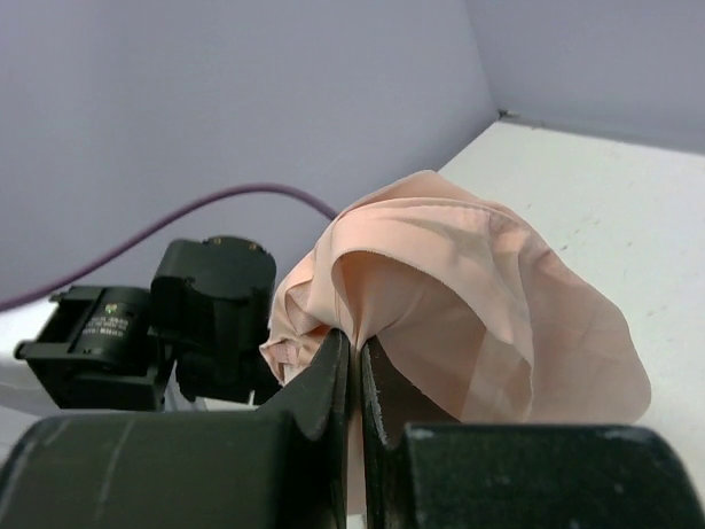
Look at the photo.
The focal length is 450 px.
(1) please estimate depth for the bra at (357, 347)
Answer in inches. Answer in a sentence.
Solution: The z-distance from the camera to the bra at (357, 347) is 4.9 inches.
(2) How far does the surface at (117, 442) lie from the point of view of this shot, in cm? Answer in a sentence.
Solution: The z-distance from the camera to the surface at (117, 442) is 3.3 centimetres.
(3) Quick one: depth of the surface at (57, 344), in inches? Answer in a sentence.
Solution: From the lens, the surface at (57, 344) is about 10.9 inches away.
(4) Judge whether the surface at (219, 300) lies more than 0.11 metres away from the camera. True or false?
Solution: True
